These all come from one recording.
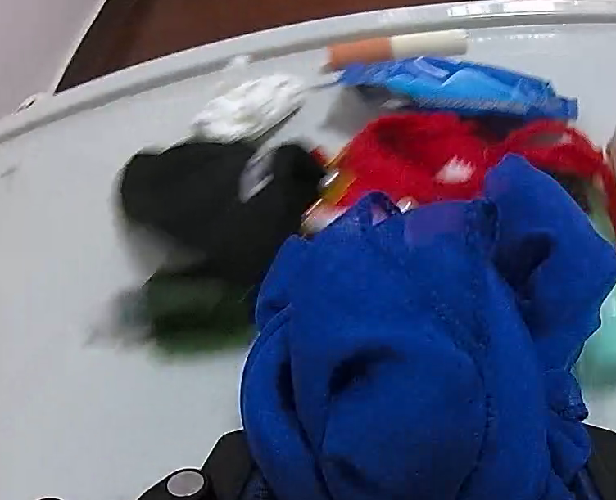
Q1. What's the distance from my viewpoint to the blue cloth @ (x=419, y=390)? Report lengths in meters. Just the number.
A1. 0.074

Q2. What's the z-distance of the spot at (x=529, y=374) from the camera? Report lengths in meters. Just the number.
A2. 0.077

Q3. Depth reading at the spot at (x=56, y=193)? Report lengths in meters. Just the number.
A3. 0.281

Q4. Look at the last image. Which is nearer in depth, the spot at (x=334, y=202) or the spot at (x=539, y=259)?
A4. spot at (x=539, y=259)

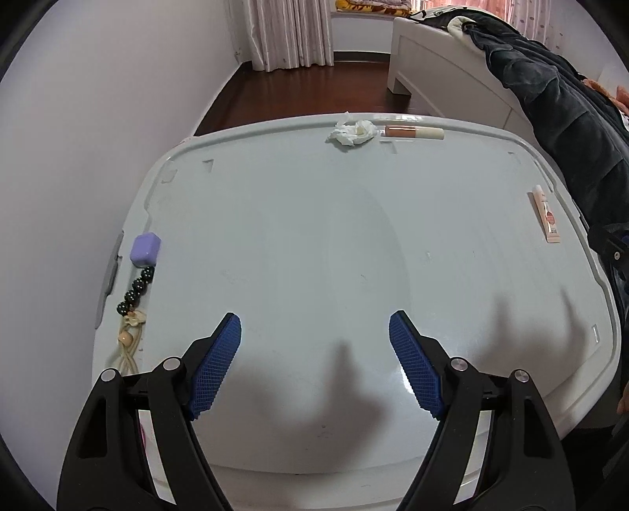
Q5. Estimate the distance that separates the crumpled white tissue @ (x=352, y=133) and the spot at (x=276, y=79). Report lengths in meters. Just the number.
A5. 1.475

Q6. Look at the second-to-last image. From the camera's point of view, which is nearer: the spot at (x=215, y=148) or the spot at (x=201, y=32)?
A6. spot at (x=215, y=148)

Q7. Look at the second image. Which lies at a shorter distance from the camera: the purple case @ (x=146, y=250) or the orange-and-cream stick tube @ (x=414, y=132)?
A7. purple case

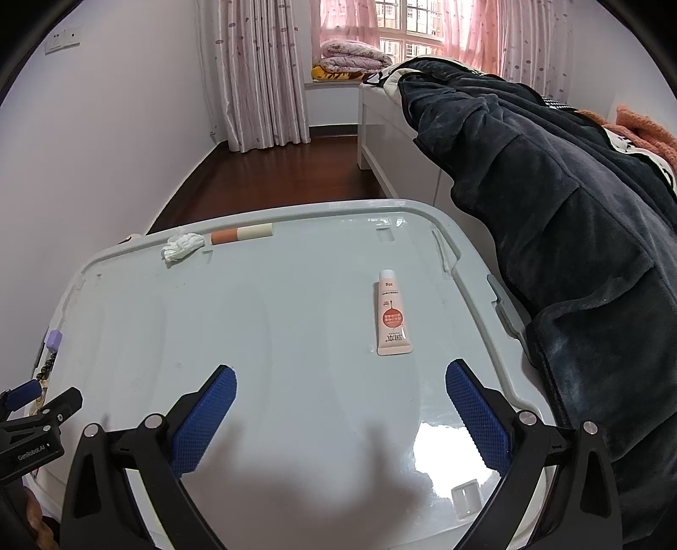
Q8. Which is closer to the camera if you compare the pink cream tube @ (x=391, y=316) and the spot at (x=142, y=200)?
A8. pink cream tube @ (x=391, y=316)

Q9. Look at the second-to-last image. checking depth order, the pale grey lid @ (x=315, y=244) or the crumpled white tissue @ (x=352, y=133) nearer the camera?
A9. pale grey lid

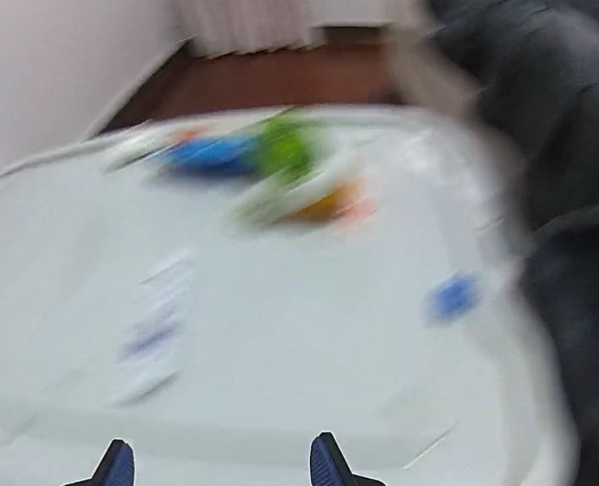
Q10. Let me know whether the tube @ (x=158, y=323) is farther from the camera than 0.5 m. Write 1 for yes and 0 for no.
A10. 0

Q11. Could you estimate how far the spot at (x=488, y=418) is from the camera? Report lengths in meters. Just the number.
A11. 0.209

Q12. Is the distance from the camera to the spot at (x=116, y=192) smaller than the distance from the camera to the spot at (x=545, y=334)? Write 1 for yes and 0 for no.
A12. 0

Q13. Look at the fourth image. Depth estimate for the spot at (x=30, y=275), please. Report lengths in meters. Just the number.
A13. 0.333

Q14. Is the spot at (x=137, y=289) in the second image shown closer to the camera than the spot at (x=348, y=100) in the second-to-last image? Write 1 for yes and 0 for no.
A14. 1

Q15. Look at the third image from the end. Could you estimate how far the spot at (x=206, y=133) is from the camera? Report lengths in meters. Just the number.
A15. 0.898

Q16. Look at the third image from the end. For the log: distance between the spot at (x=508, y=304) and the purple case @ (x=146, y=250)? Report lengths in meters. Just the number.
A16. 0.342

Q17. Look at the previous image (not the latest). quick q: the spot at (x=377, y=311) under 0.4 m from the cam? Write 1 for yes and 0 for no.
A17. 1

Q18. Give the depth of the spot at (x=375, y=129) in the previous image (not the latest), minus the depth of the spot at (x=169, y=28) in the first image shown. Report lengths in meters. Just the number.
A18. -0.290

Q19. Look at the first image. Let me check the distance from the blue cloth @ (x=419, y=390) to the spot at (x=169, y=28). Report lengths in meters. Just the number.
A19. 1.285

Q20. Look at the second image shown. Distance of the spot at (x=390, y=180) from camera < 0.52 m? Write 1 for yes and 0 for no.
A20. 1

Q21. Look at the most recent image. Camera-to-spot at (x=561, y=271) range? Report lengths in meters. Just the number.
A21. 0.235

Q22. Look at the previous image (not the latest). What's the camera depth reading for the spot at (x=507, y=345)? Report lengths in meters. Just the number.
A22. 0.199

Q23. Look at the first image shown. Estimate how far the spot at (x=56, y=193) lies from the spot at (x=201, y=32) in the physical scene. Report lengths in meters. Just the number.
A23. 0.964

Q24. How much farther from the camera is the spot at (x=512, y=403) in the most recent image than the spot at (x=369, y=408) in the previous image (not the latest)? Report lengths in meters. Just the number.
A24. 0.030

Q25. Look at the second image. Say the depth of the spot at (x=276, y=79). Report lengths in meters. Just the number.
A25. 1.274

